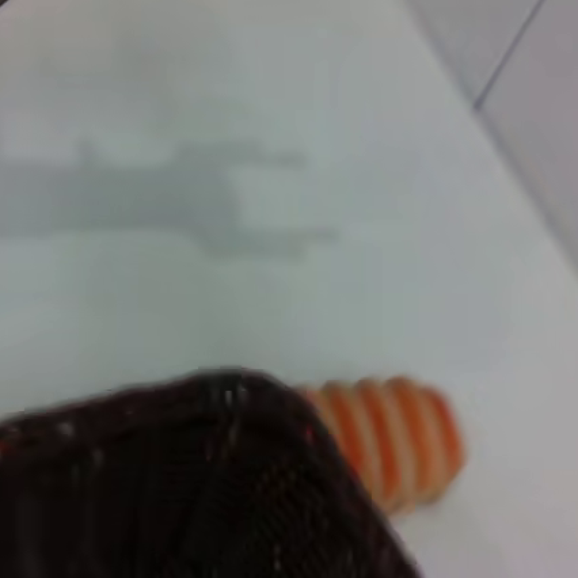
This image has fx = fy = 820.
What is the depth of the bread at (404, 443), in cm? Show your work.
Real size ≈ 6.2 cm
Opposite edges: (363, 380), (439, 496)
Size in pixels = √((439 - 363)² + (496 - 380)²) = 139 px
Distance from the camera = focal length · real size / size in pixels = 820 · 6.2 / 139 = 36.6 cm
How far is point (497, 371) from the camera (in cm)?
46.5
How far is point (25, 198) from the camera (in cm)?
45.6
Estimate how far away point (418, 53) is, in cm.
66.6
